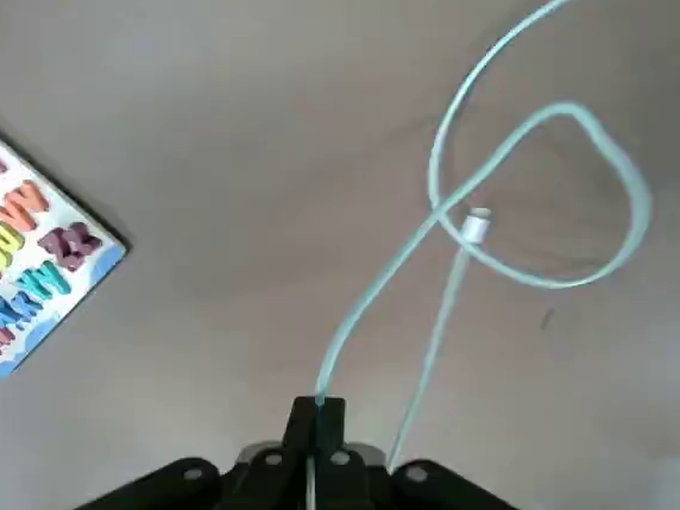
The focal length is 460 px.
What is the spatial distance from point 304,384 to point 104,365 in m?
0.220

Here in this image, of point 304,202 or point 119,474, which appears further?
point 119,474

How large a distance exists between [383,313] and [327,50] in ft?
0.652

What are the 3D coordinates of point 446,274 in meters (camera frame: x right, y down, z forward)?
(0.079, 0.014, 0.341)

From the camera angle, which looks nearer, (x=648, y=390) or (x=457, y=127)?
(x=457, y=127)

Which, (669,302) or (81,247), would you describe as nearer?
(669,302)

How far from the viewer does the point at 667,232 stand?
11.47 inches

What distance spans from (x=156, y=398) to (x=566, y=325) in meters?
0.416

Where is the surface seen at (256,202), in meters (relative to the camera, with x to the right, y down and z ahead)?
(-0.061, -0.038, 0.339)

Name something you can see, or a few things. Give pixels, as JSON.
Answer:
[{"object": "cable", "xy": [522, 158]}]

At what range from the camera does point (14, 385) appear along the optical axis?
0.539 meters

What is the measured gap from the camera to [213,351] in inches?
17.22

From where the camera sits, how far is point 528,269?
325 millimetres

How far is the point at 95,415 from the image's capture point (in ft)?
1.777

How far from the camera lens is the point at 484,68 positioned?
10.34 inches

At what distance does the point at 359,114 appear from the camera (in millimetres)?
290

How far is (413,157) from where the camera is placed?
0.298 metres

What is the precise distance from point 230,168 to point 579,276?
10.14 inches
